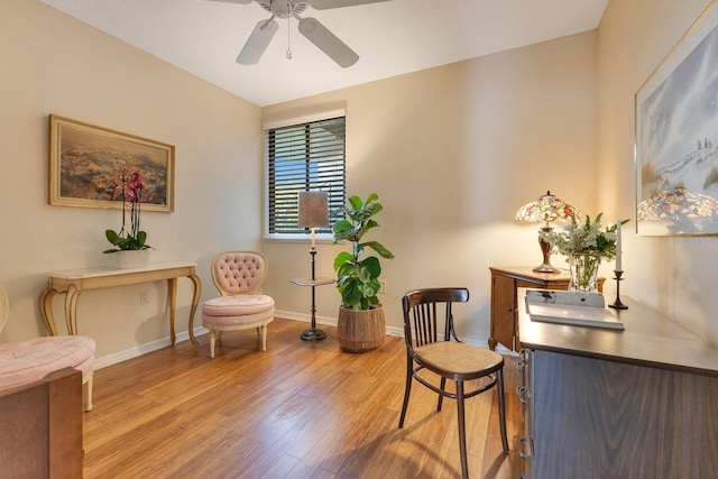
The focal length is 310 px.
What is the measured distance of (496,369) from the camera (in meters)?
1.49

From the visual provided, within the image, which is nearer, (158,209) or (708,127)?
(708,127)

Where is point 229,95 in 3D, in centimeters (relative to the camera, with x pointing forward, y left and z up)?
(362, 153, 169)

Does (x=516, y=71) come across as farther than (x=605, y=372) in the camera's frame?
Yes

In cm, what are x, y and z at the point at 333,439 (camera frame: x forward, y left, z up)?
(166, 14, -108)

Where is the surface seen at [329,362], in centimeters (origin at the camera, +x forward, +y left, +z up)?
(263, 25, -106)

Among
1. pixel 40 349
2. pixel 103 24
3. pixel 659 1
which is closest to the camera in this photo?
pixel 659 1

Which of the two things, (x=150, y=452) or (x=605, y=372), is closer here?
(x=605, y=372)

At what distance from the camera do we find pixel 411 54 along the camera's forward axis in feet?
9.29

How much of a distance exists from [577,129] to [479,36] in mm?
1128

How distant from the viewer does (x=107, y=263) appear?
259 centimetres

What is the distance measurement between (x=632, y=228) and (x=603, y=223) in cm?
73

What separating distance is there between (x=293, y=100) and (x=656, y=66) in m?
3.38

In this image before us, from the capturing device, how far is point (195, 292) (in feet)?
9.73

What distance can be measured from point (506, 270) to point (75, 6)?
3.74m

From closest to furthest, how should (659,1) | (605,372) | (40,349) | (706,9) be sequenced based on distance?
(605,372), (706,9), (659,1), (40,349)

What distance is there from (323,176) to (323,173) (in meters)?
0.04

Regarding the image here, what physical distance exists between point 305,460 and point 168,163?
9.37 feet

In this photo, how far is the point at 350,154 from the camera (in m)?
3.50

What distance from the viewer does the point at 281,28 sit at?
8.18ft

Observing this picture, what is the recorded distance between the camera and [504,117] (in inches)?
111

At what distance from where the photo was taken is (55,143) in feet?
7.41

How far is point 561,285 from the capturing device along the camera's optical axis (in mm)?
2020
